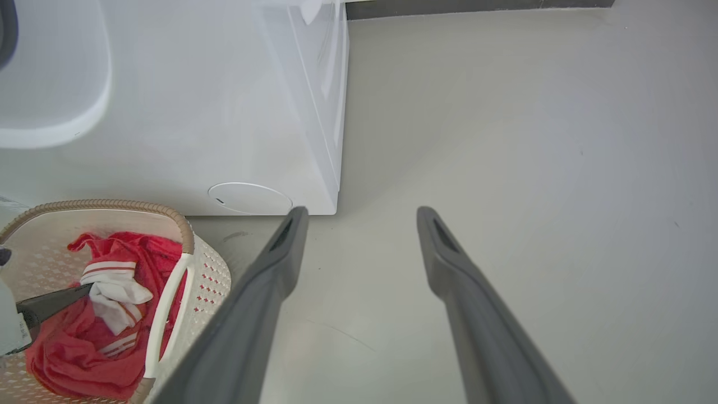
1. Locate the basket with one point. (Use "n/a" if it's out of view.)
(185,230)
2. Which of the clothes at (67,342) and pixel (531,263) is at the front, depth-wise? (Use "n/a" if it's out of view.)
The clothes at (67,342).
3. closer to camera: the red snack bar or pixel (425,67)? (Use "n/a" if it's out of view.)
n/a
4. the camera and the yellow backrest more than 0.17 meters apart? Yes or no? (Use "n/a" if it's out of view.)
n/a
